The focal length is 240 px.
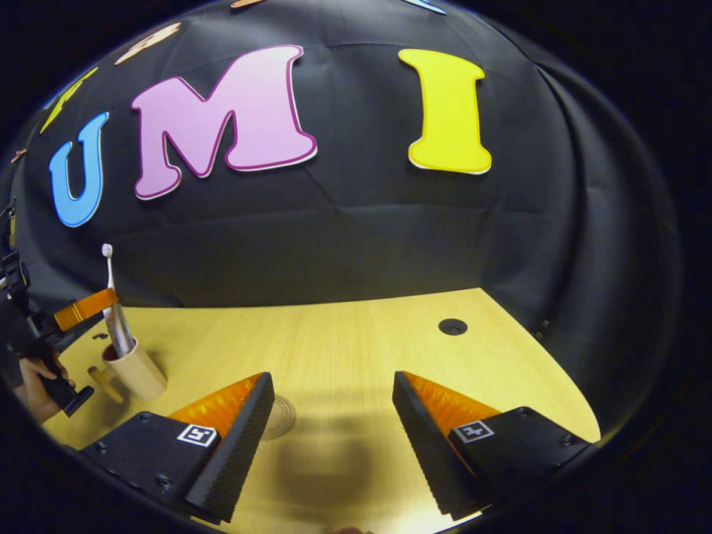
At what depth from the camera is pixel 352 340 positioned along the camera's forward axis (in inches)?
15.54

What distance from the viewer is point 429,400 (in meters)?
0.102

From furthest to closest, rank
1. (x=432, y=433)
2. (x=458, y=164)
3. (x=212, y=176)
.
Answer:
(x=458, y=164) > (x=212, y=176) > (x=432, y=433)

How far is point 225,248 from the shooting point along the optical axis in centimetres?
41.5

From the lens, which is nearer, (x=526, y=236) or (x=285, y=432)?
(x=285, y=432)

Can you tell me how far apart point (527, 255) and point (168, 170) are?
0.779 m

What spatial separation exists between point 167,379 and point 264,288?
30.0cm

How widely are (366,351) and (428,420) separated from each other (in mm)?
293

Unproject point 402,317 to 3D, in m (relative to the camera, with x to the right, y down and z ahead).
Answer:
(0.092, 0.111, 0.450)

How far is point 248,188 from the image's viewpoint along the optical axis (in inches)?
13.96

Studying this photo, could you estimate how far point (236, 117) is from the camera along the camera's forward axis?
0.912 ft

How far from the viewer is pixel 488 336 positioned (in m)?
0.357

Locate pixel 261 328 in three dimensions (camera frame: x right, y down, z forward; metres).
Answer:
(-0.188, 0.142, 0.437)

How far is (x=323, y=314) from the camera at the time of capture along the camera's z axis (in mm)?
482

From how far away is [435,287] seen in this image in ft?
1.685

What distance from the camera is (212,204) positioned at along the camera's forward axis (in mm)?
356

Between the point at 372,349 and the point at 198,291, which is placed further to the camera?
the point at 198,291

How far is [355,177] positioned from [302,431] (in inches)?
16.74

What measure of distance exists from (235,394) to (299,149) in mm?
375

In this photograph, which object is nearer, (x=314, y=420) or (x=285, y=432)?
(x=285, y=432)

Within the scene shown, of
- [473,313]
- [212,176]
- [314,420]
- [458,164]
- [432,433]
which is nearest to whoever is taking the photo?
[432,433]

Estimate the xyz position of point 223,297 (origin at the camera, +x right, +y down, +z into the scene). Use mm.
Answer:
(-306, 79, 489)

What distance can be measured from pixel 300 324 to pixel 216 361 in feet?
0.606
